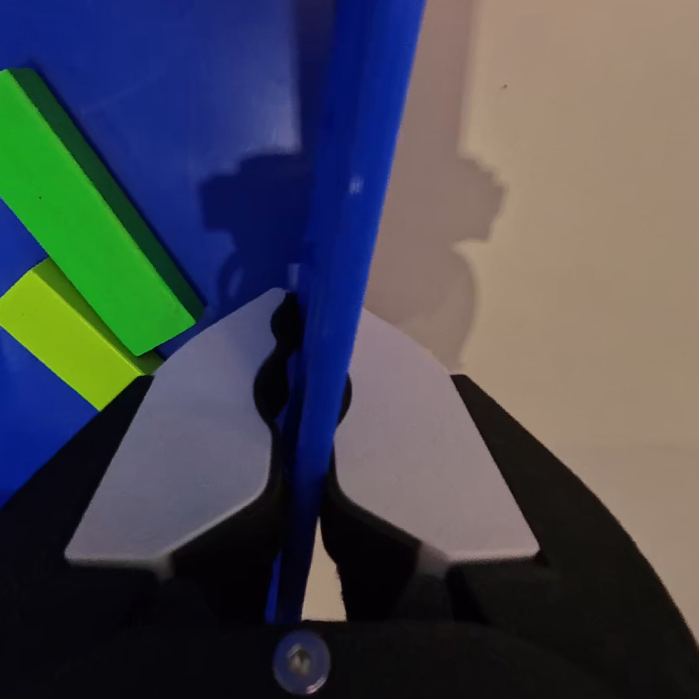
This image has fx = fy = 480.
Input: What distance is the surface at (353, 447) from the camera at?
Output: 8.2 cm
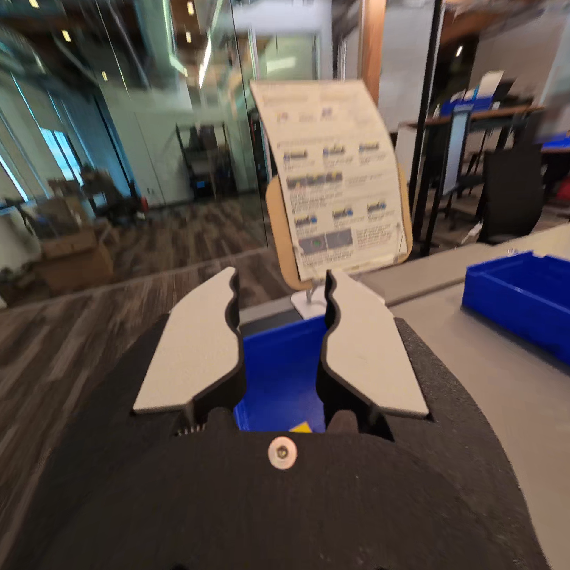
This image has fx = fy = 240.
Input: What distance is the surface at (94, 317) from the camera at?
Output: 210.4 cm
